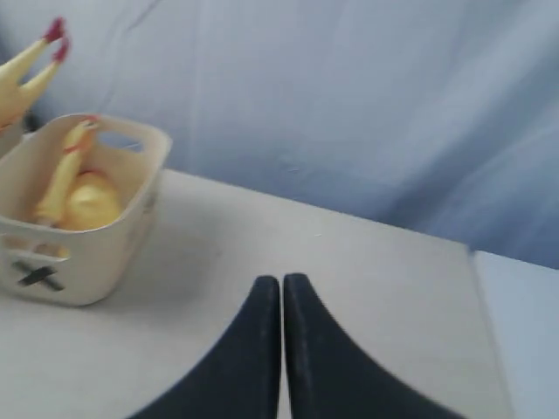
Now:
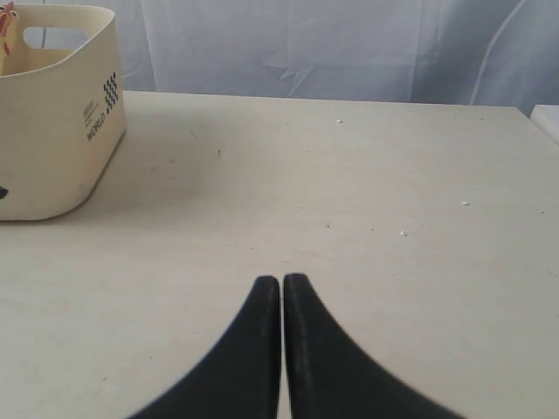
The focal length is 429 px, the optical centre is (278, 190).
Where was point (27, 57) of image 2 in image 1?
[96, 151]
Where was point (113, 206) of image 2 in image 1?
[135, 294]
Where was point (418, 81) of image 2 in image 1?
[398, 199]
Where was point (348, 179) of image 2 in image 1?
hidden
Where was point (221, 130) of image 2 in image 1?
[226, 228]
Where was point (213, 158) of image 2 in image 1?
[215, 257]
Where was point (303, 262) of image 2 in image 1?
hidden
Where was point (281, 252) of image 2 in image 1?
hidden
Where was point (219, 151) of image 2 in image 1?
[221, 250]
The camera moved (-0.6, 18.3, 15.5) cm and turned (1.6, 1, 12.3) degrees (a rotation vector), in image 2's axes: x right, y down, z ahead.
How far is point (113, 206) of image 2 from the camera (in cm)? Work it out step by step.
In image 1: (135, 294)
Lens distortion: small
Corrected for the turn = (135, 294) rotated by (-1.6, -1, -12.3) degrees = (153, 337)
Disparity in y = 337 - 206 = 131 px
Pixels from centre = 337 - 190 = 147 px
Depth = (focal length × move down - pixels from centre × move ahead) / disparity = (429 × 18.3 - 147 × 15.5) / 131 = (7850.7 - 2278.5) / 131 = 5572.2 / 131 = 42.5 cm
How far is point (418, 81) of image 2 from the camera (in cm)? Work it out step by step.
In image 1: (398, 199)
Lens distortion: small
Corrected for the turn = (398, 199) rotated by (-1.6, -1, -12.3) degrees = (390, 186)
Disparity in y = 186 - 81 = 105 px
Pixels from centre = 186 - 190 = -4 px
Depth = (focal length × move down - pixels from centre × move ahead) / disparity = (429 × 18.3 - (-4) × 15.5) / 105 = (7850.7 - (-62)) / 105 = 7912.7 / 105 = 75.4 cm
